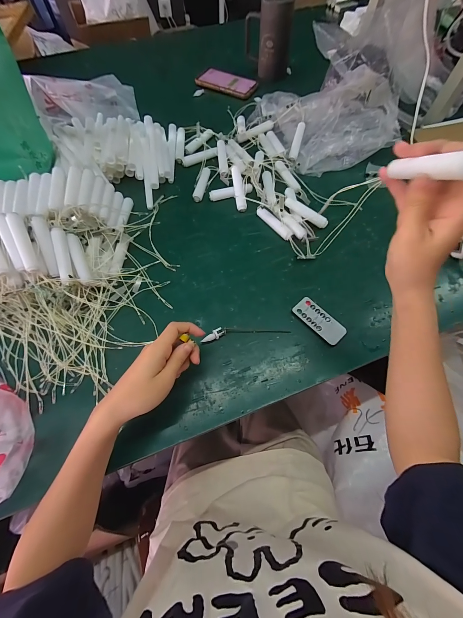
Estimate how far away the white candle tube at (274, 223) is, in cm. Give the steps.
Edge pixels: (257, 208), (290, 238)
Real size across the line of sight ≈ 8.6 cm
Apparent size = √((290 − 257)² + (238 − 208)²) = 45 px
Focal length ≈ 250 px
Depth = focal length × real size / apparent size = 250 × 8.6 / 45 = 47.8 cm
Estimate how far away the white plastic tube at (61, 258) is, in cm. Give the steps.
Edge pixels: (56, 227), (67, 281)
Real size across the line of sight ≈ 8.5 cm
Apparent size = √((67 − 56)² + (281 − 227)²) = 55 px
Depth = focal length × real size / apparent size = 250 × 8.5 / 55 = 38.6 cm
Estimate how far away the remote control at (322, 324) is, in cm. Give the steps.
Edge pixels: (298, 302), (341, 339)
Real size across the line of sight ≈ 9.1 cm
Apparent size = √((341 − 298)² + (339 − 302)²) = 57 px
Depth = focal length × real size / apparent size = 250 × 9.1 / 57 = 39.9 cm
